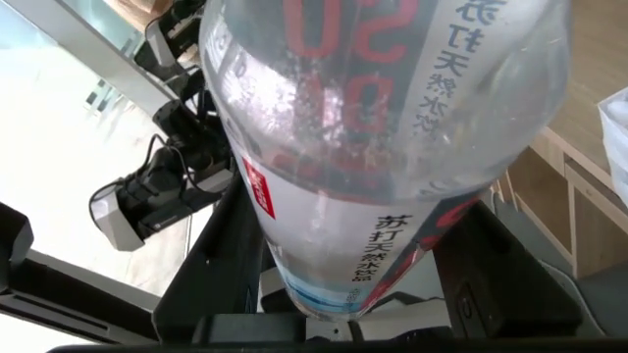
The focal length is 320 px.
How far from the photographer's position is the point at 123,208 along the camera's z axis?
1.999 feet

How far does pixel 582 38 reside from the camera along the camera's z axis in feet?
1.990

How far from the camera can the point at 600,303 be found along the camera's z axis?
3.042ft

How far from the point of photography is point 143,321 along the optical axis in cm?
29.4

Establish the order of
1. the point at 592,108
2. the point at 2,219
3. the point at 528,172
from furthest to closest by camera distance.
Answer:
the point at 528,172, the point at 592,108, the point at 2,219

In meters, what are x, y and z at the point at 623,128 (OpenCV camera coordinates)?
(0.365, -0.053, 0.371)

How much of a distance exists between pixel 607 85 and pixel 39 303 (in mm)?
796

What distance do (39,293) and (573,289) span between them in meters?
1.269

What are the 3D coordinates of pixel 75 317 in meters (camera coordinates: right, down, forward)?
(-0.191, 0.115, 0.253)

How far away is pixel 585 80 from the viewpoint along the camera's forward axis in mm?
556

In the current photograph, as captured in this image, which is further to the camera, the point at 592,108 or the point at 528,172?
the point at 528,172

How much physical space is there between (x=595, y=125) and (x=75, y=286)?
2.336 ft

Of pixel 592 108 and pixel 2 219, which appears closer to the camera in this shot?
pixel 2 219

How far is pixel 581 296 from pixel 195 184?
1.142 m

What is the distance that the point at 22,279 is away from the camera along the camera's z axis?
22.2 centimetres

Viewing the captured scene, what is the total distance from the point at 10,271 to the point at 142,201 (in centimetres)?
41.8

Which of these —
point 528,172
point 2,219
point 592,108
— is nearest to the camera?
point 2,219

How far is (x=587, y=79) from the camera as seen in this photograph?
0.555 meters

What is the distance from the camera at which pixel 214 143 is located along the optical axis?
22.10 inches

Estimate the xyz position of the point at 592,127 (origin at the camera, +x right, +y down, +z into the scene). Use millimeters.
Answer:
(448, -74, 506)

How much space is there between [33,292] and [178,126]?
0.335 meters

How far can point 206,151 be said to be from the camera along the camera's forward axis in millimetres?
561
